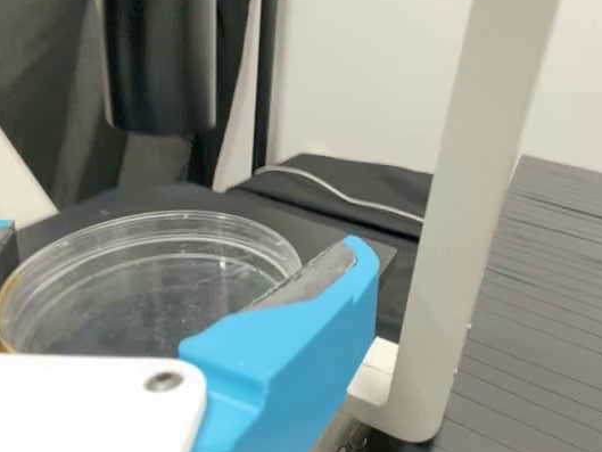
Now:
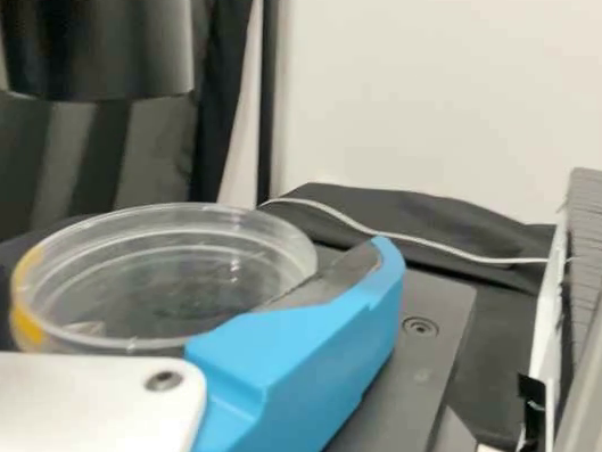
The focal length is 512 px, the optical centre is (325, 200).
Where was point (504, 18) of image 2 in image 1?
[445, 100]
